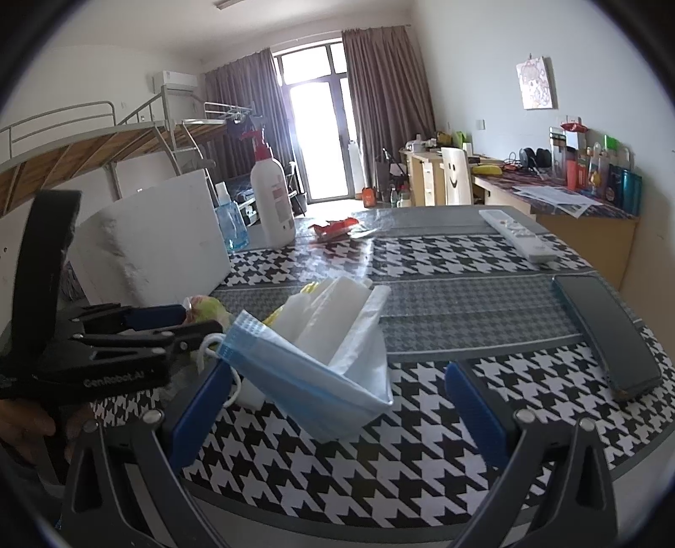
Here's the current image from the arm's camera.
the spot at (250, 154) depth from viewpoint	347 cm
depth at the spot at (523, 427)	5 cm
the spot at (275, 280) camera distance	32 cm
